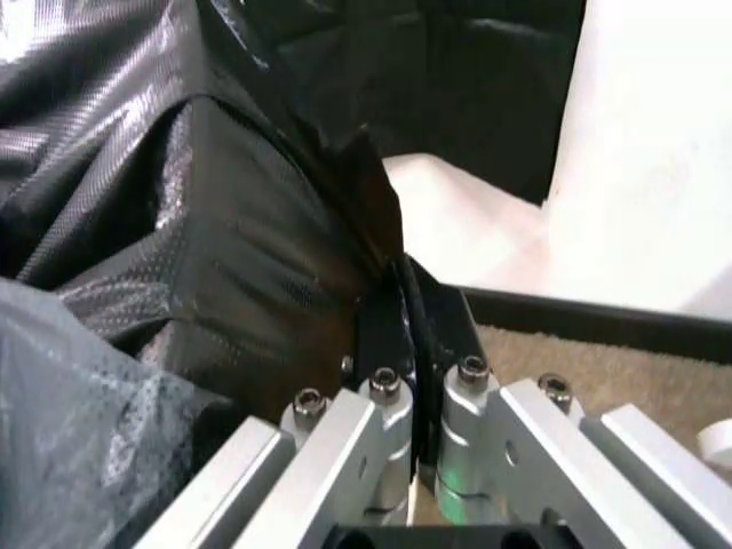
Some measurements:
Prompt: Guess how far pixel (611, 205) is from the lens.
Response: 39.4 cm

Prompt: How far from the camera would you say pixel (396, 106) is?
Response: 38.4 cm

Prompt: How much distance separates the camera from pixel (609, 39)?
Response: 31.7 cm

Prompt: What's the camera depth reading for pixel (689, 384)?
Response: 44.2 cm

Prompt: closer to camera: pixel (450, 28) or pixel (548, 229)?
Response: Pixel (450, 28)

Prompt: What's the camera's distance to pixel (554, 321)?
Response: 49.3 cm

